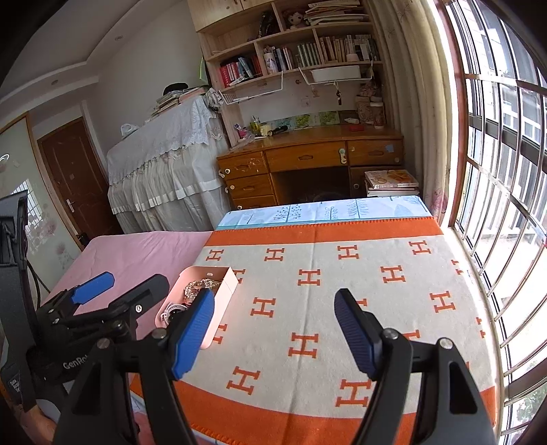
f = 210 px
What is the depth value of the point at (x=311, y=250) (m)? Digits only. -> 0.48
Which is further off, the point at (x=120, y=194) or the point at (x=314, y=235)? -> point at (x=120, y=194)
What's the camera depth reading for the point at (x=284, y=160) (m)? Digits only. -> 1.21
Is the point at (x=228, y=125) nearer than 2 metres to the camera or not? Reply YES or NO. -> YES
